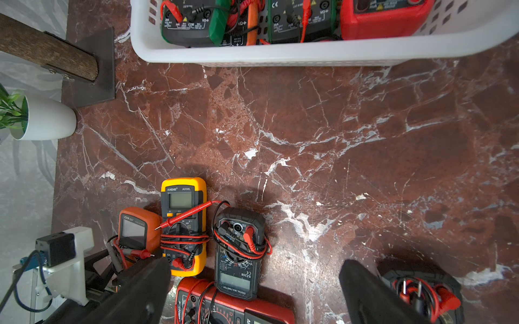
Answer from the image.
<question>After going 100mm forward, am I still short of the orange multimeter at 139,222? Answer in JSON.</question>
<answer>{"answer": true}</answer>
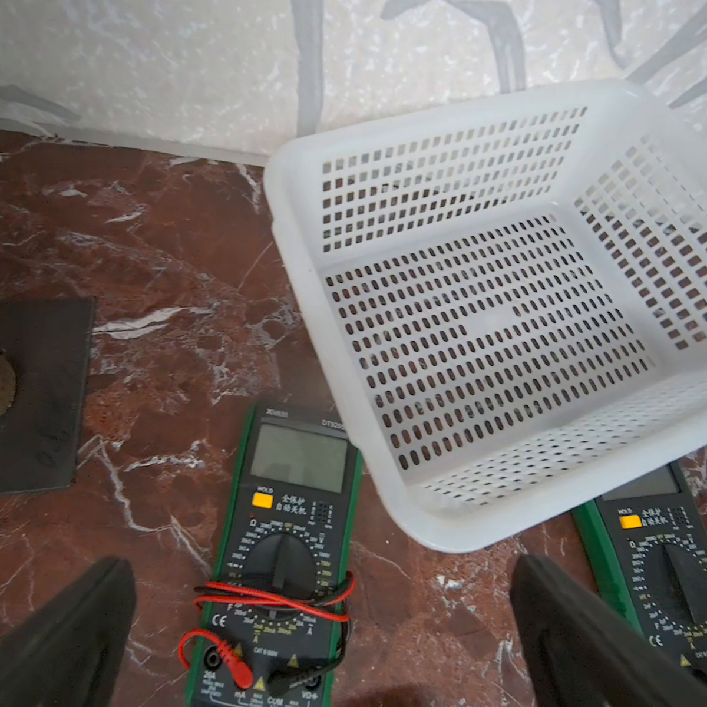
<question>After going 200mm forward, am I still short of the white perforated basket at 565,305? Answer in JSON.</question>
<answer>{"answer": true}</answer>
